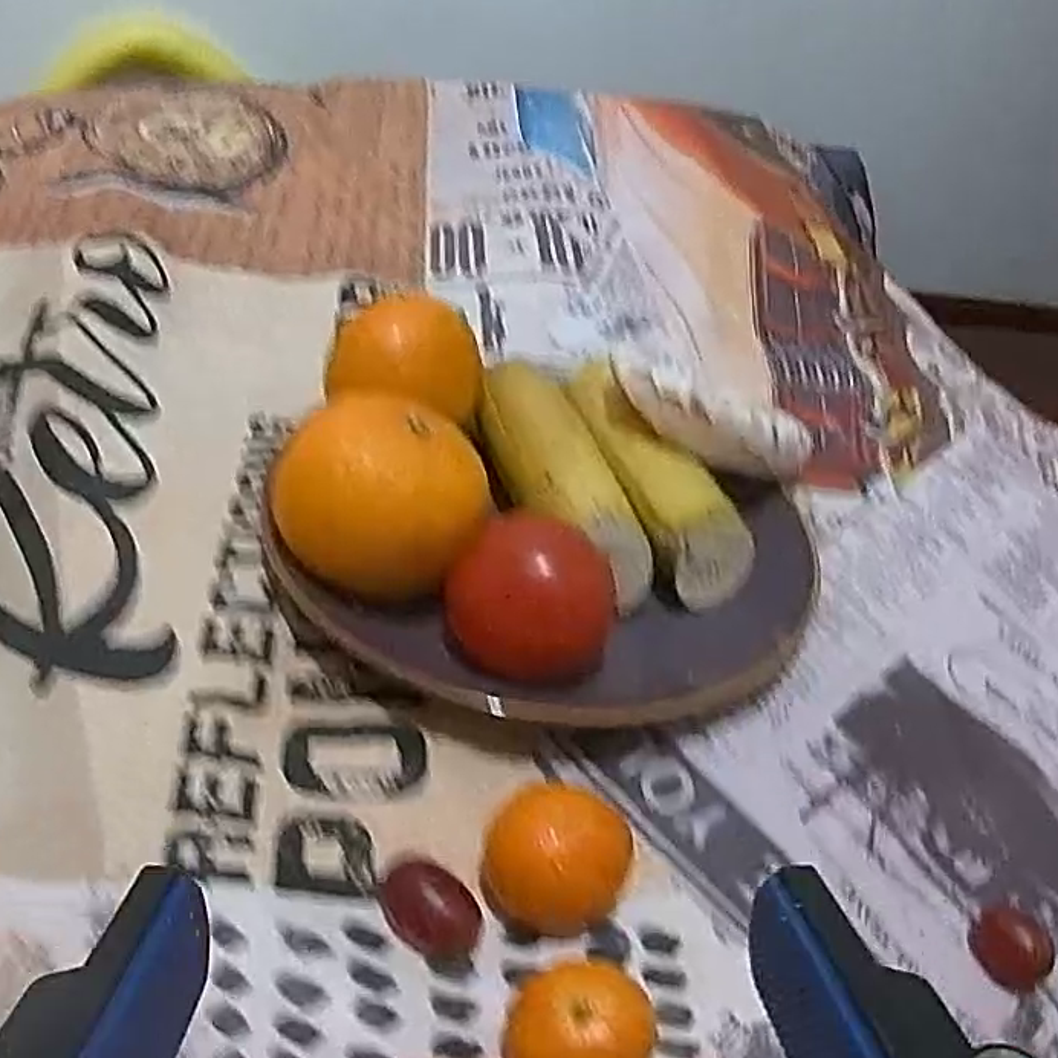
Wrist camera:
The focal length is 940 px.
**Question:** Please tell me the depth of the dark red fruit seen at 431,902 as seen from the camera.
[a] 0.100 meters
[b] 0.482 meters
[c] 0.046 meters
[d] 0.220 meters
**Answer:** d

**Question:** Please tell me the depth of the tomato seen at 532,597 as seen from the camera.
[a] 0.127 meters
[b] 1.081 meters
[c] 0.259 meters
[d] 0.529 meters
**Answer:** c

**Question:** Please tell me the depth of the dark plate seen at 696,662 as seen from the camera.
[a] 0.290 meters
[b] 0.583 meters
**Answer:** a

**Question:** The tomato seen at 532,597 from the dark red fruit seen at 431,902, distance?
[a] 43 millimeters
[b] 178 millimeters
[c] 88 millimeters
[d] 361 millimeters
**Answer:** c

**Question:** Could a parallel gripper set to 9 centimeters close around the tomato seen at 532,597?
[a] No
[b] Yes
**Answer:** b

